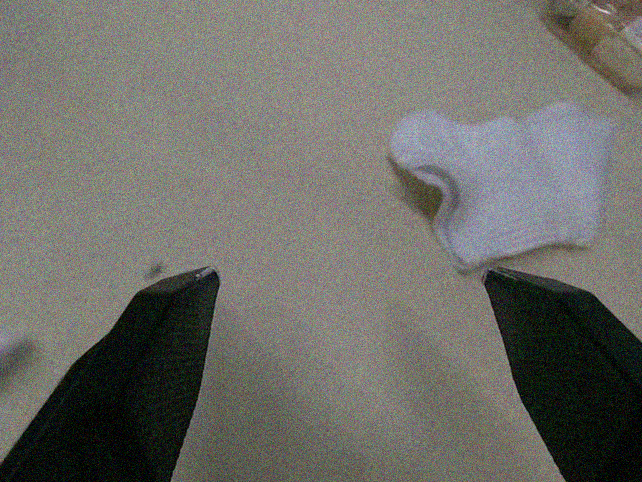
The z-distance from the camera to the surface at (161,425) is 66 mm.
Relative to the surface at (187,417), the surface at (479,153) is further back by 158 mm.
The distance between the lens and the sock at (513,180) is 234 mm.
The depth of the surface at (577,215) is 241 mm.
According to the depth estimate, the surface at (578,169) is 253 mm from the camera.
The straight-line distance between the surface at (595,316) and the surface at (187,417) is 79 mm.
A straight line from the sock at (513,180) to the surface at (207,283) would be 205 mm long.
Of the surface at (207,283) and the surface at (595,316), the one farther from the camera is the surface at (207,283).
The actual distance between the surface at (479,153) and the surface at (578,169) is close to 74 mm.
